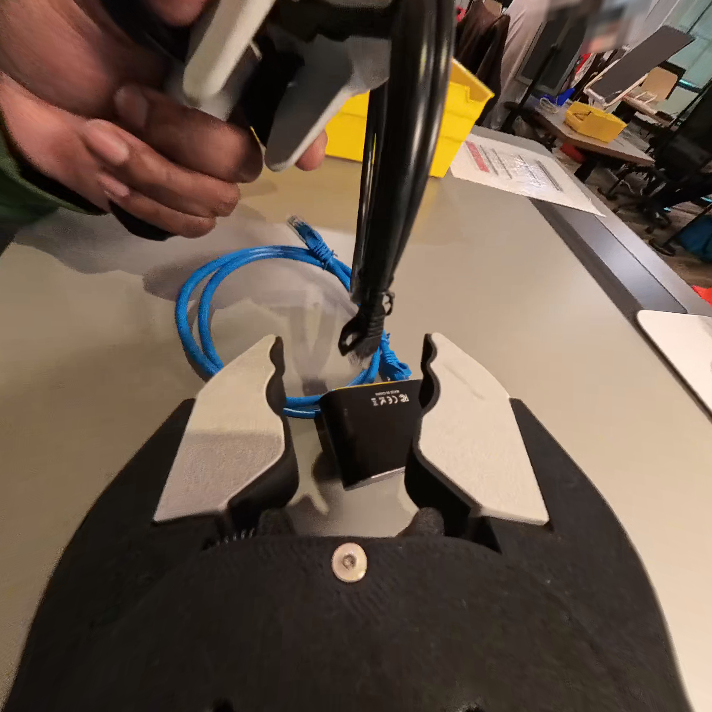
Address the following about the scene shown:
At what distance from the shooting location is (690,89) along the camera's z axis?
4.84 metres

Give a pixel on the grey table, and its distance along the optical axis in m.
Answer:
(501, 289), 0.317 m

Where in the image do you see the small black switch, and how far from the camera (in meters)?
(369, 431), 0.159 meters

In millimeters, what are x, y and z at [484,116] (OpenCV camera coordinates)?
(750, -1394, 1739)

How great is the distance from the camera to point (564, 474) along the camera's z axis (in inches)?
2.69

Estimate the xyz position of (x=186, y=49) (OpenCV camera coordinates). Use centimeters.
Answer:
(-6.2, -11.2, 10.9)

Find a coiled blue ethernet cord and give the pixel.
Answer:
(200, 308)

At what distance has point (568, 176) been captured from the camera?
0.59 meters

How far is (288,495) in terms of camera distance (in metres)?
0.08

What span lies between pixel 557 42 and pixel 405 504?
2235 millimetres

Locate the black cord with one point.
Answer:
[396, 173]

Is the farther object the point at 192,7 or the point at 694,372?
the point at 694,372

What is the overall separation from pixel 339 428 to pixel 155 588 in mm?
113

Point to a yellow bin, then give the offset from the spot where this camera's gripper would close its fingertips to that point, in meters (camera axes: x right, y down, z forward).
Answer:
(454, 115), offset (0.121, -0.283, 0.218)

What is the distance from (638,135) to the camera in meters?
3.88

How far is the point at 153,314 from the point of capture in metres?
0.20

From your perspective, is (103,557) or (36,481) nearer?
(103,557)

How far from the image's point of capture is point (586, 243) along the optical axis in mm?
435

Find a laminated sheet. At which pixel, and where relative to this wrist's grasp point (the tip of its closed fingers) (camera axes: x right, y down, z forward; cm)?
(520, 169), offset (30.1, -33.2, 40.1)

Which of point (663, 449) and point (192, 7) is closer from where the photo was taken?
point (192, 7)

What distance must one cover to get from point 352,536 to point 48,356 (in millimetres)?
197

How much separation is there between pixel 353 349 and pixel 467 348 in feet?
0.54

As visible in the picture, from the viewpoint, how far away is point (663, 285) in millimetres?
416
